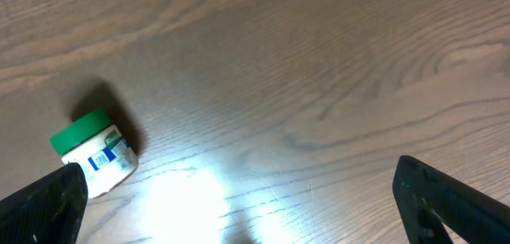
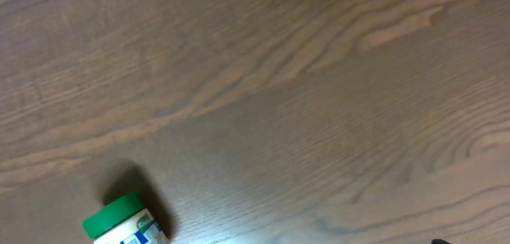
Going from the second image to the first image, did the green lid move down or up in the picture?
up
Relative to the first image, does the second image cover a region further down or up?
up
